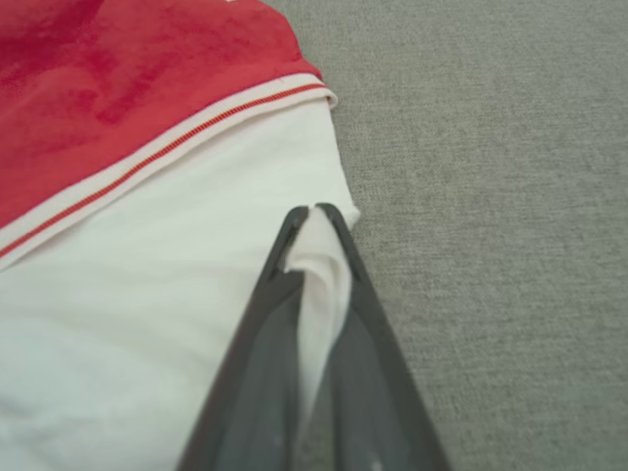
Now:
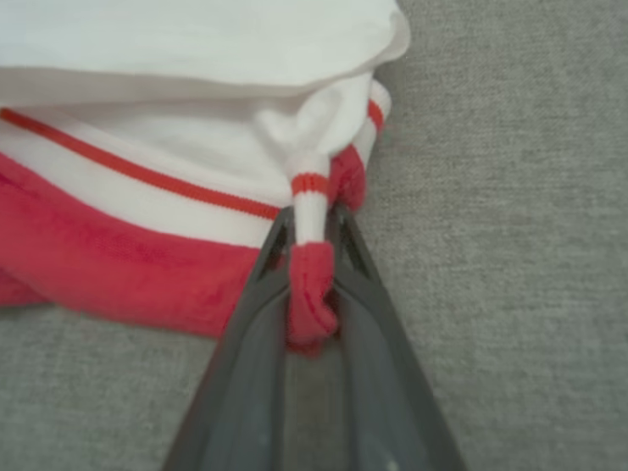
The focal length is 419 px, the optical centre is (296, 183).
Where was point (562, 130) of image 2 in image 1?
[410, 225]
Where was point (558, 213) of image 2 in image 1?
[404, 296]
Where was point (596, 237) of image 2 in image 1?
[431, 317]
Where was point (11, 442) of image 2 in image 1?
out of view
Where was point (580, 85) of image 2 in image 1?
[426, 186]
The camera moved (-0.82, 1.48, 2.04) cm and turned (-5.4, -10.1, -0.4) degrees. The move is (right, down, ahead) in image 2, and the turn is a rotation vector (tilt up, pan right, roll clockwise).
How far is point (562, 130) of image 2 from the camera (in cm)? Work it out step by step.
Same point in image 1: (410, 225)
Lens distortion: small
With the camera's turn undone = (410, 225) rotated by (5.4, 10.1, 0.4) degrees = (493, 188)
Disparity in x = 493 - 562 = -69 px
Pixels from centre = 493 - 296 = 197 px
Depth = (focal length * move right - pixels from centre * move ahead) / disparity = (419 * (-0.82) - 197 * 2.04) / (-69) = (-343.58 - 401.88) / (-69) = -745.46 / (-69) = 10.8 cm
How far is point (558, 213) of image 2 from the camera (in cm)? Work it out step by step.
Same point in image 1: (404, 296)
Lens distortion: small
With the camera's turn undone = (404, 296) rotated by (5.4, 10.1, 0.4) degrees = (483, 261)
Disparity in x = 483 - 558 = -75 px
Pixels from centre = 483 - 296 = 187 px
Depth = (focal length * move right - pixels from centre * move ahead) / disparity = (419 * (-0.82) - 187 * 2.04) / (-75) = (-343.58 - 381.48) / (-75) = -725.06 / (-75) = 9.7 cm
